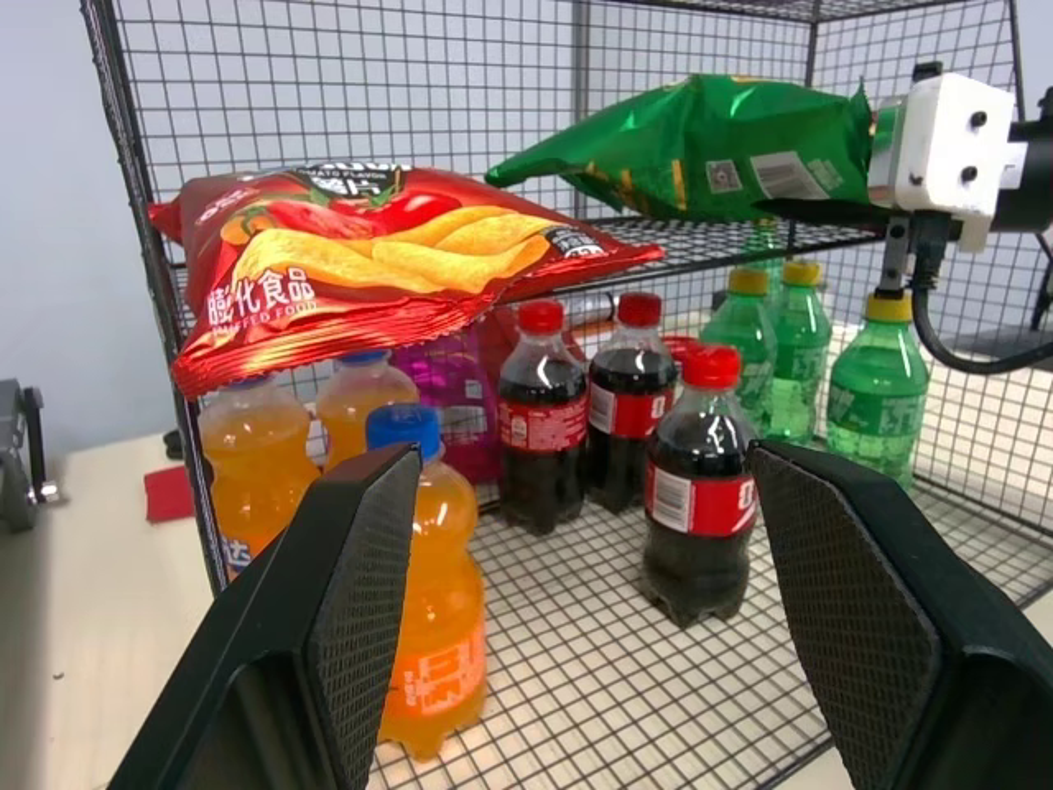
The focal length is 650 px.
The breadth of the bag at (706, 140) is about 2.6 in.
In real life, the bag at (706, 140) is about 6.3 in long.
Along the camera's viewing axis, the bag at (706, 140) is 12.0 in out.
